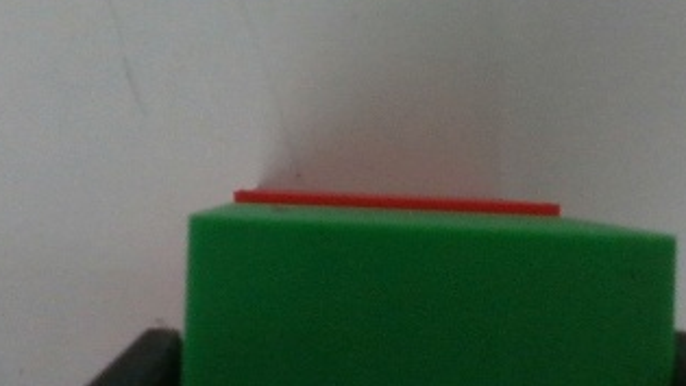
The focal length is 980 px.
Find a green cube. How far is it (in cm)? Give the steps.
Pixel: (427, 350)
Edge pixels: (183, 372), (669, 383)
Size in the image = √((669 - 183)² + (383 - 372)²) = 486 px
Actual size ≈ 5.1 cm
Depth = focal length × actual size / size in the image = 980 × 5.1 / 486 = 10.3 cm
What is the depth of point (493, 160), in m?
0.197
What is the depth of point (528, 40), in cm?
20.0
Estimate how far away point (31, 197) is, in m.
0.188
